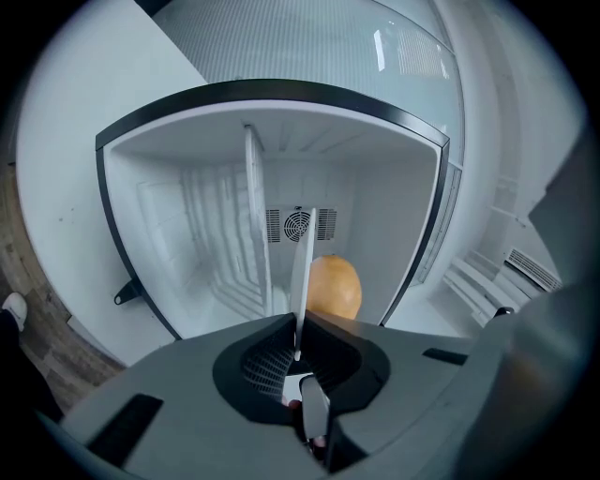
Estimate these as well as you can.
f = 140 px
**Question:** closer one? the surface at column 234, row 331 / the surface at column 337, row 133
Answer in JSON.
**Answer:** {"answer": "surface at column 234, row 331"}

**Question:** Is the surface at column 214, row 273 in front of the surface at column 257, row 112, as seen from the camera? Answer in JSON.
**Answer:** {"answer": false}

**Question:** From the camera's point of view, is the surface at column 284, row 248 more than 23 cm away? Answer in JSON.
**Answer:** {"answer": true}

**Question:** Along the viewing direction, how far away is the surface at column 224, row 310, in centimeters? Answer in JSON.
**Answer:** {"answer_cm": 29.8}

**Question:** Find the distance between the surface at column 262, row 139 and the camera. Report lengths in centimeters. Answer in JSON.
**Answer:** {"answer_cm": 16.4}

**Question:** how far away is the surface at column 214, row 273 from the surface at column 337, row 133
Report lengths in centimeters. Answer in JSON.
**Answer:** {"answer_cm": 40.7}

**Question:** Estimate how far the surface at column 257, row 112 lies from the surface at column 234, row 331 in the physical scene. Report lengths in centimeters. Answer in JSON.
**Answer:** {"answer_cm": 15.8}

